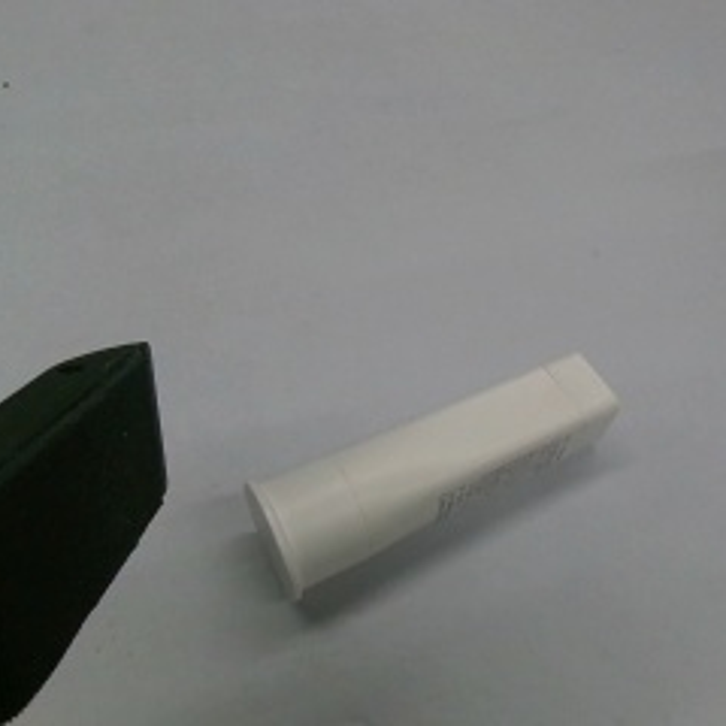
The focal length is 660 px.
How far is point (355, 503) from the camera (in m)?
0.138
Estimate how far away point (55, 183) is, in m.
0.215
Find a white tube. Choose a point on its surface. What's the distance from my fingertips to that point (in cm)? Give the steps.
Where the fingertips would meet: pixel (489, 400), depth ≈ 11.2 cm
White tube: pixel (431, 467), depth ≈ 14.6 cm
Forward = object depth - fingertip depth = 14.6 - 11.2 = 3.4 cm
Right of the fingertips ≈ -1.0 cm
Down from the fingertips ≈ 1.7 cm
Straight-line distance = sqrt(forward^2 + right^2 + down^2) = sqrt(3.4^2 + (-1.0)^2 + 1.7^2) = 3.9 cm
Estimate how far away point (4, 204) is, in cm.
20.7
